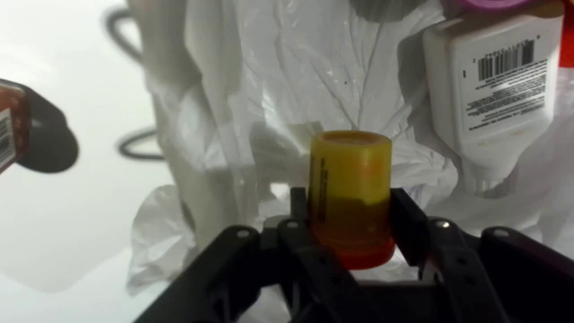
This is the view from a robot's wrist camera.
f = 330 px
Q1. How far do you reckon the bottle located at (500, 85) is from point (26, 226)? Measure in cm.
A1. 31 cm

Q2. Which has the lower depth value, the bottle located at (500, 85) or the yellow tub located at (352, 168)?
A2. the yellow tub

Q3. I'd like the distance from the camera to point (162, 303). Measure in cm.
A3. 9 cm

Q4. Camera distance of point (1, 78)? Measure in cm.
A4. 18 cm

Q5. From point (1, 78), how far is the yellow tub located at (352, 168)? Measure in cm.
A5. 19 cm

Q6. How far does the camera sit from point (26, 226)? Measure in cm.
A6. 23 cm

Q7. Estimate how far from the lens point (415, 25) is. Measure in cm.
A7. 17 cm

